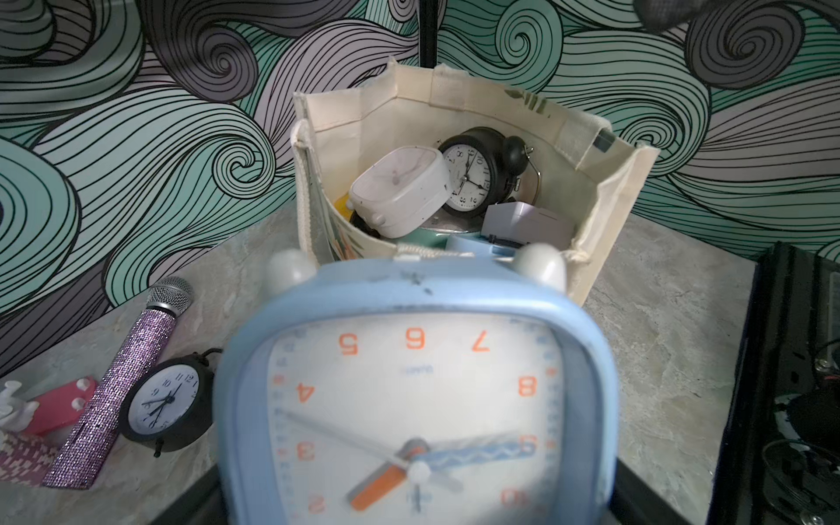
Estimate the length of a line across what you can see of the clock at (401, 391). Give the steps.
Actual size ~ 8.0 cm
Edges: (214, 391), (617, 391)
Size in the image = 617 - 214 = 403 px
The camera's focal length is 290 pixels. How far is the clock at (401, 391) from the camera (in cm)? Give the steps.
Depth = focal length * actual size / size in the image = 290 * 8.0 / 403 = 5.8 cm
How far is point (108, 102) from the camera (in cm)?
37.0
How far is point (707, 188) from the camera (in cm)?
49.9
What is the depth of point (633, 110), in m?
0.508
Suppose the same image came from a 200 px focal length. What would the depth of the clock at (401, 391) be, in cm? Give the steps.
Depth = focal length * actual size / size in the image = 200 * 8.0 / 403 = 4.0 cm
